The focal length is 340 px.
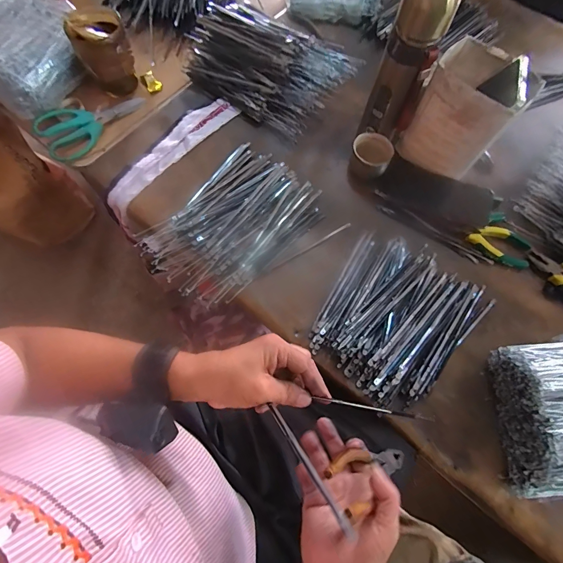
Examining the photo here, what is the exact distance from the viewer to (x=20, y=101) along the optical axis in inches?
21.01

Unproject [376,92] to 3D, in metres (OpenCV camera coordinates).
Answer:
(0.140, -0.280, 0.500)

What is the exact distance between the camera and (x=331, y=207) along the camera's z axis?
546mm

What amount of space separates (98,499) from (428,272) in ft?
1.53

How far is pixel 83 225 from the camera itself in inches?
46.56

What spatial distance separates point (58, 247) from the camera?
3.866 feet

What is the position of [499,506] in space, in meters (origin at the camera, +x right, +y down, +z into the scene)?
(0.271, 0.279, 0.421)

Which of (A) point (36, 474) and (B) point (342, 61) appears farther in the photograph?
(B) point (342, 61)

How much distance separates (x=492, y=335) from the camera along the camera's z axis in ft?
1.60

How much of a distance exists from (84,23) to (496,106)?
64.7 centimetres

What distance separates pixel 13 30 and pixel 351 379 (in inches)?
30.85

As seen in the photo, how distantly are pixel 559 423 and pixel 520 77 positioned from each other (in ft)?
1.37

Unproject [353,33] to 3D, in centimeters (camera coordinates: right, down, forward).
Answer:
(15.0, -51.6, 70.3)

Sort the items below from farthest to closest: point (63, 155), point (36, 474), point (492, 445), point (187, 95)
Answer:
point (187, 95) → point (63, 155) → point (492, 445) → point (36, 474)

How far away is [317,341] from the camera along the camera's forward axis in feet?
1.53

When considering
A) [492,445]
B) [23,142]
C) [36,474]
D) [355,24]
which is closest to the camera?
[36,474]

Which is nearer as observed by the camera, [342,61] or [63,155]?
[63,155]

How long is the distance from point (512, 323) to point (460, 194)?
221 millimetres

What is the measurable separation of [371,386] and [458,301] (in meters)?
0.18

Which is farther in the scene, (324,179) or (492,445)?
(324,179)

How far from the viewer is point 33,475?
215mm

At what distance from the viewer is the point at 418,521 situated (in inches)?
23.05

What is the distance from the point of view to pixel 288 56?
1.856 feet
